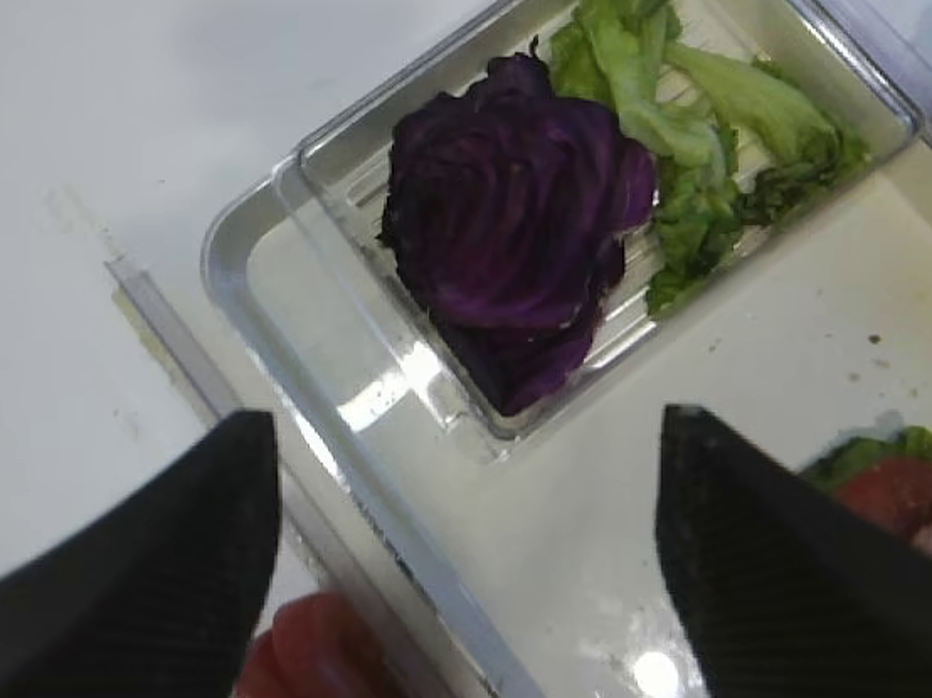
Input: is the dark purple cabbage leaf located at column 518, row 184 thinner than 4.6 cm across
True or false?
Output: false
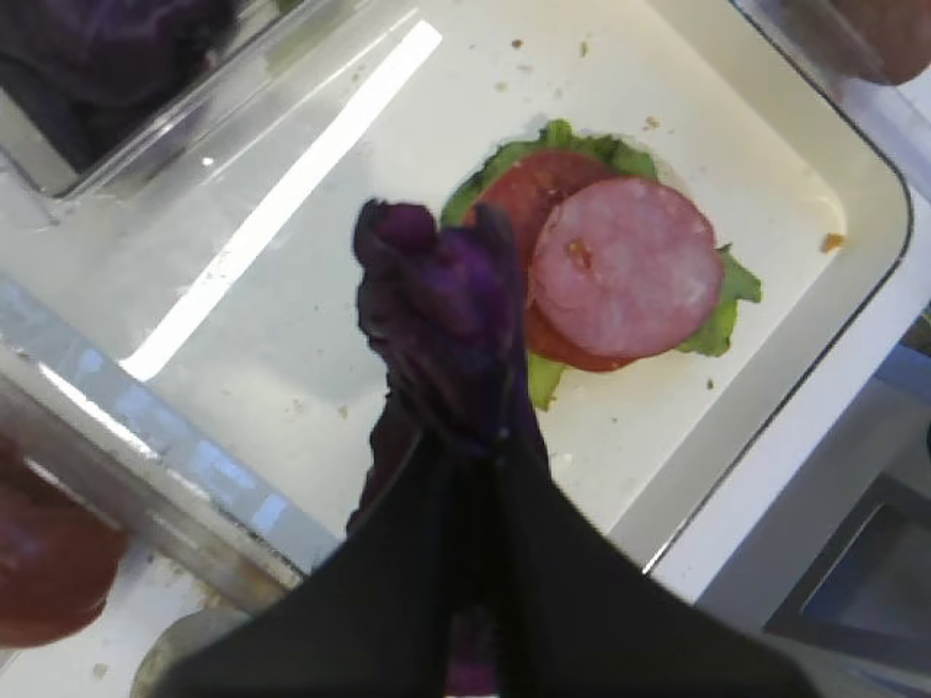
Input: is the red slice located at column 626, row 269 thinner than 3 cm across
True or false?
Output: false
